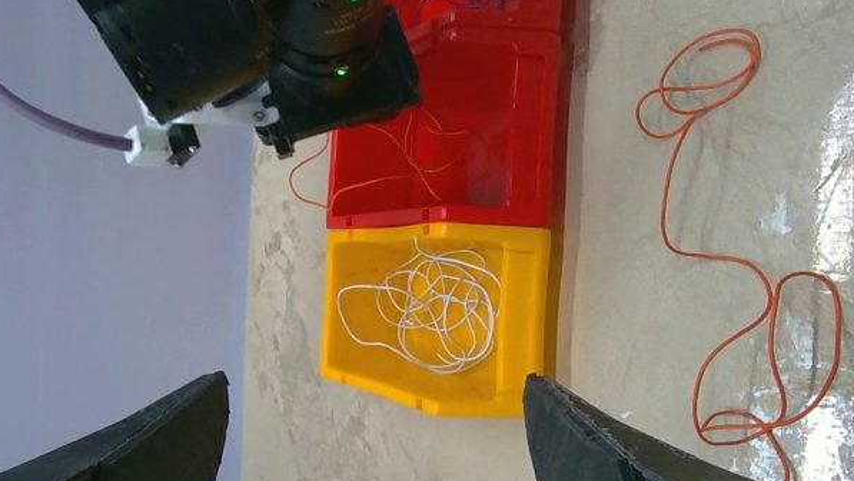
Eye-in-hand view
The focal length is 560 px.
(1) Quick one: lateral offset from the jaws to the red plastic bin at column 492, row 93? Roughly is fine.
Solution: right 7 cm
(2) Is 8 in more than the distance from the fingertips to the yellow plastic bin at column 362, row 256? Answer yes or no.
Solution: no
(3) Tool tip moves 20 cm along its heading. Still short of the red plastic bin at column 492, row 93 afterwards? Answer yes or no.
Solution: yes
